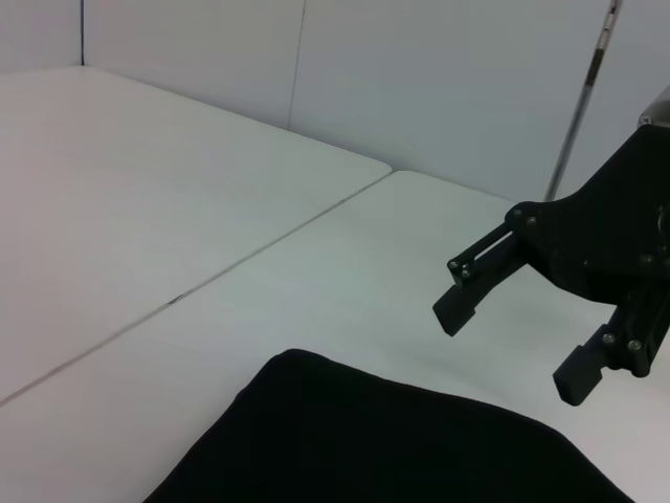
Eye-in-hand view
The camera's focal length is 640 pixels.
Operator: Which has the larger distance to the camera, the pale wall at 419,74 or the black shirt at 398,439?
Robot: The pale wall is the farther one.
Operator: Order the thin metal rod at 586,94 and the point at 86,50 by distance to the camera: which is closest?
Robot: The thin metal rod at 586,94 is closer.
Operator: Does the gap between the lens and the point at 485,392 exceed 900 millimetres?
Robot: No.
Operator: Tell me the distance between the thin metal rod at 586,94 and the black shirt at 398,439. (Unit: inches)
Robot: About 22 inches apart.
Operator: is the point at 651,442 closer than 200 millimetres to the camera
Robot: No.
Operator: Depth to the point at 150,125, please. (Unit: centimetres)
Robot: Maybe 83 centimetres.
